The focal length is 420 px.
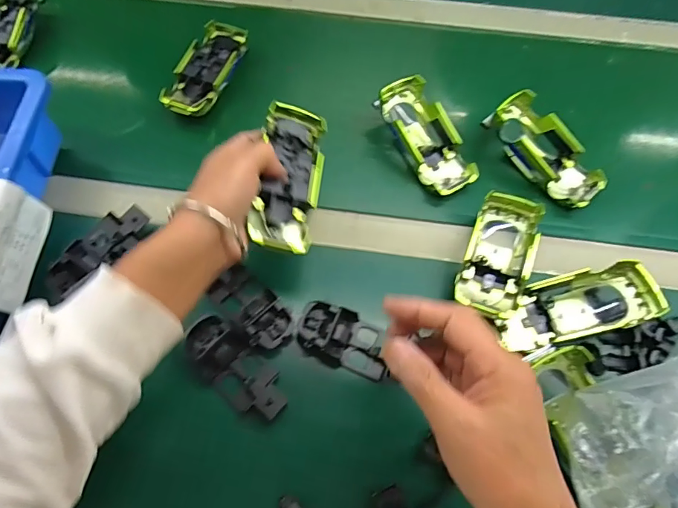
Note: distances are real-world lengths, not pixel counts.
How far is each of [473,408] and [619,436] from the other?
0.149 metres

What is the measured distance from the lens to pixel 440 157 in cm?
48.2

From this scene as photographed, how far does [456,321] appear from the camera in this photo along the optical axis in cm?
25.8

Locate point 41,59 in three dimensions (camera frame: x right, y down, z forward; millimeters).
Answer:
(-386, -253, 507)

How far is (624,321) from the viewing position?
1.250 ft

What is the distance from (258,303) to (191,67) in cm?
29.1

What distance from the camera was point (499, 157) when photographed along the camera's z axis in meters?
0.504

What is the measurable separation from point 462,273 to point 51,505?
34.6 centimetres

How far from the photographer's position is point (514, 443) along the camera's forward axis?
0.727ft

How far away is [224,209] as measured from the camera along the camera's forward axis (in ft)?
0.945

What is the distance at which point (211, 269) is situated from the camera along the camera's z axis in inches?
11.42

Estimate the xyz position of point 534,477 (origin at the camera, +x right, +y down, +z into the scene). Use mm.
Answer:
(95, 110, 219)

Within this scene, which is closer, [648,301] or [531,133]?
[648,301]

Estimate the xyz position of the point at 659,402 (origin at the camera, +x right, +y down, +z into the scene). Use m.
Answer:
(0.218, 0.102, 0.315)

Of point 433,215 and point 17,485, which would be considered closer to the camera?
point 17,485

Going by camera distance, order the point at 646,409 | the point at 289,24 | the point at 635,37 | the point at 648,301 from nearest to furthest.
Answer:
the point at 646,409, the point at 648,301, the point at 289,24, the point at 635,37

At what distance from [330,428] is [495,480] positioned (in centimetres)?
17.2

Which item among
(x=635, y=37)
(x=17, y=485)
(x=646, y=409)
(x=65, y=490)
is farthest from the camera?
(x=635, y=37)

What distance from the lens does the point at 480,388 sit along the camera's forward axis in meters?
0.242

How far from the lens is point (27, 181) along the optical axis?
0.358 meters

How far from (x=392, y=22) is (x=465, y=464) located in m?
0.547

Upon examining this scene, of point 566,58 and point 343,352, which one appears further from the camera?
point 566,58

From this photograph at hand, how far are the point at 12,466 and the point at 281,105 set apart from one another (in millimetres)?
319
